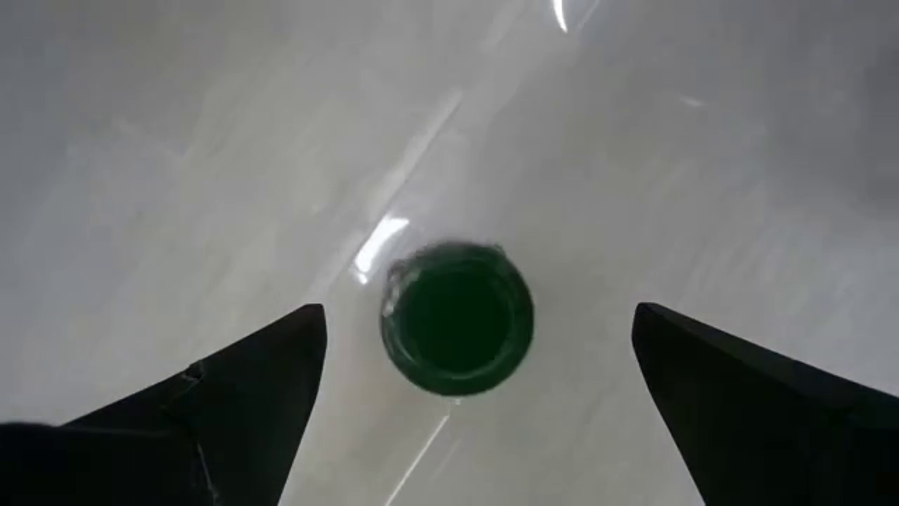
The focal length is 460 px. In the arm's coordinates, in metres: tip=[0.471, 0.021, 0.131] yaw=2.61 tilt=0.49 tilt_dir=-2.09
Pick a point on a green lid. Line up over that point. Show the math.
Green lid: pixel (457, 308)
Spot straight below the gripper: (486, 327)
Error right in the image ≈ -0.008 m
Error up in the image ≈ 0.005 m
Image right, in the arm's axes = (cos(yaw), sin(yaw)) = (cos(2.61), sin(2.61)) = (-0.862, 0.507)
Image up, in the arm's axes = (-sin(yaw), cos(yaw)) = (-0.507, -0.862)
Move = error right × image right + error up × image up = -0.008 × (-0.862, 0.507) + 0.005 × (-0.507, -0.862) = (0.004, -0.008) m
Target = tip + move = (0.471, 0.021) + (0.004, -0.008) = (0.475, 0.013) m
Distance to move = √(0.004² + (-0.008)²) = 0.009 m
Already lined up (within 0.02 m)? 0.009 < 0.02, so yes
